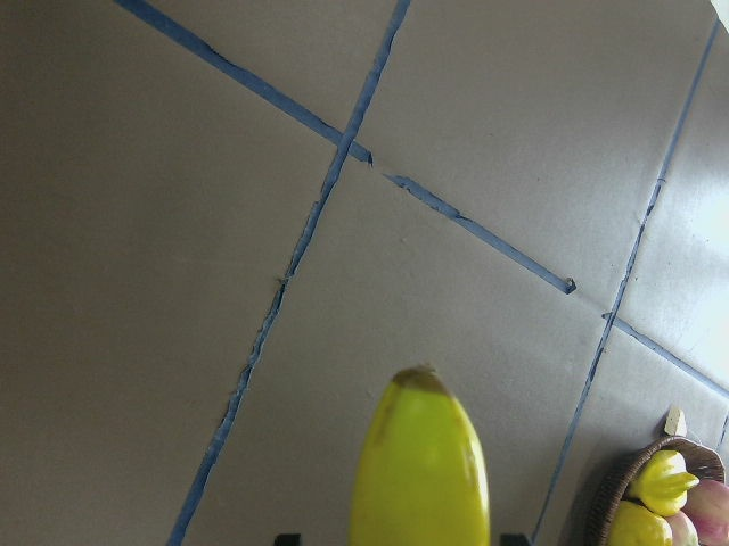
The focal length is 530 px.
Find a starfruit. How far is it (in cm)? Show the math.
Location: (662, 484)
Edges: (642, 468), (686, 494)
Apparent size = √((686 - 642)² + (494 - 468)²) = 51 px
Real size ≈ 6.0 cm
Distance = focal length × real size / apparent size = 530 × 6.0 / 51 = 62.4 cm
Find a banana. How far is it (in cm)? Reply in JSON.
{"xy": [422, 491], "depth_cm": 12.0}
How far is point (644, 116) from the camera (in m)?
0.580
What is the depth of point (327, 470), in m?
0.408
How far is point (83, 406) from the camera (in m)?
0.306
